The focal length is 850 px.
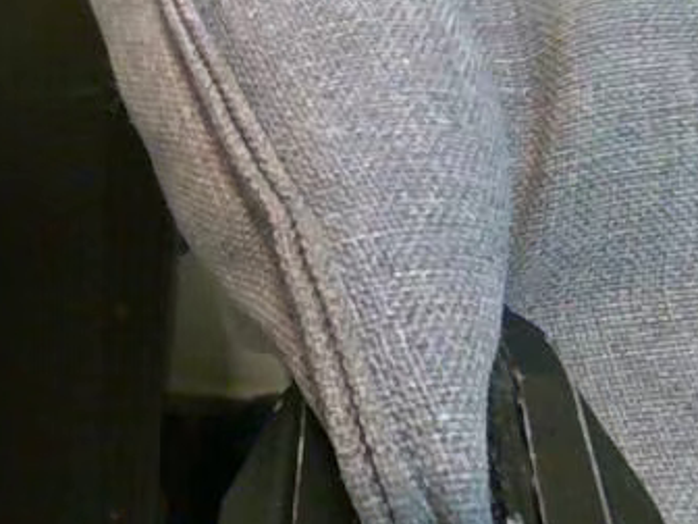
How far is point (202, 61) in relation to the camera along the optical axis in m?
0.096

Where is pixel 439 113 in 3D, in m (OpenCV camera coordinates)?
(0.010, -0.016, 0.092)

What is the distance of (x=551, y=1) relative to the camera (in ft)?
0.395

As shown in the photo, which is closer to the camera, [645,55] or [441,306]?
[441,306]

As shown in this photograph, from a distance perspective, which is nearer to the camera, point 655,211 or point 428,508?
point 428,508

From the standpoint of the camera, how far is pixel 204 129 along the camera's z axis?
94 mm

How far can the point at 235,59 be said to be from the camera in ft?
0.311

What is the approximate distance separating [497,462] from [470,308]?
14 mm

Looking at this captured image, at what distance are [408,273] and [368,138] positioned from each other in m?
0.016

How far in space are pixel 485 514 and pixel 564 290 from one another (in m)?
0.045

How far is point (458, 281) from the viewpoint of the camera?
8.0 centimetres

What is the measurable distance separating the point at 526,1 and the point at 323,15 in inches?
1.53

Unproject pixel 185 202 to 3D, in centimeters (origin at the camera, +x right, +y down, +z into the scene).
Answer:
(-1.9, -0.7, 10.0)

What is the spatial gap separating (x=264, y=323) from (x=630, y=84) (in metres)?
0.063

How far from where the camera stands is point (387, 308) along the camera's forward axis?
7.7 centimetres

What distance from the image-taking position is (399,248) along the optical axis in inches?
3.16

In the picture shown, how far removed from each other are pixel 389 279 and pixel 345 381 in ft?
0.033

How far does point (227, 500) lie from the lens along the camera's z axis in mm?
75

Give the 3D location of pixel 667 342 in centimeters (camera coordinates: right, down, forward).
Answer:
(3.9, 1.0, 10.8)

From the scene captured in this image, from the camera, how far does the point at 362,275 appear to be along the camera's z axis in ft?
0.259
